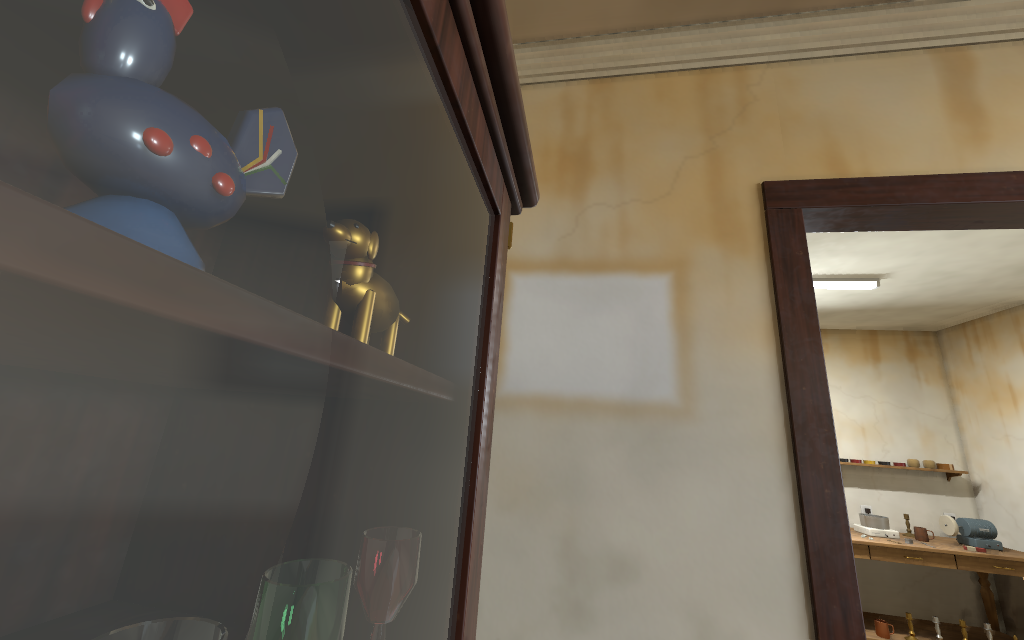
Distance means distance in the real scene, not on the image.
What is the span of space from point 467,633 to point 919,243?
326.4 cm

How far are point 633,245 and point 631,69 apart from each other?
634 millimetres

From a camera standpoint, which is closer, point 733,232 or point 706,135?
point 733,232

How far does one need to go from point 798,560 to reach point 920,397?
429.9 cm

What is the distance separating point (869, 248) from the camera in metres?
2.46

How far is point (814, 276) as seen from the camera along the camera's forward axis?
9.490ft

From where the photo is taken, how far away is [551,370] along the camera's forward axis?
1.08 metres

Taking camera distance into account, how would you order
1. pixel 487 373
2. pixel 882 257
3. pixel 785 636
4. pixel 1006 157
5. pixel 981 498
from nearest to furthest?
pixel 487 373 < pixel 785 636 < pixel 1006 157 < pixel 882 257 < pixel 981 498

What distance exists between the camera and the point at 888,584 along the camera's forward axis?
3.38 metres

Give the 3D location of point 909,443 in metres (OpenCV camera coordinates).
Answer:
(3.638, 1.130, 3.636)

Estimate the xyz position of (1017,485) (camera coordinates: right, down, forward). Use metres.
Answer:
(3.954, 1.295, 3.109)

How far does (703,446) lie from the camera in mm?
961

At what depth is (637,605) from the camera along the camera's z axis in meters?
0.89

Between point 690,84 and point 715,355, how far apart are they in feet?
2.88

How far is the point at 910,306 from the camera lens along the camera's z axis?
130.20 inches

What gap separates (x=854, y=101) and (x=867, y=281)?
7.625ft

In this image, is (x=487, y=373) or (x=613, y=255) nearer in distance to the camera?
(x=487, y=373)

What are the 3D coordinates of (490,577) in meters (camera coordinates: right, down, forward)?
(-0.052, 0.621, 0.959)

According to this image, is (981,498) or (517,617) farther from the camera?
(981,498)

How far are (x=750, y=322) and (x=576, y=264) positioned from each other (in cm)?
47.7

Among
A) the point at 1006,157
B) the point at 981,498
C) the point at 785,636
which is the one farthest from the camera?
the point at 981,498

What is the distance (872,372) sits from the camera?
12.637 ft

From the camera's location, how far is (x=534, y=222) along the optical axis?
1.22 m
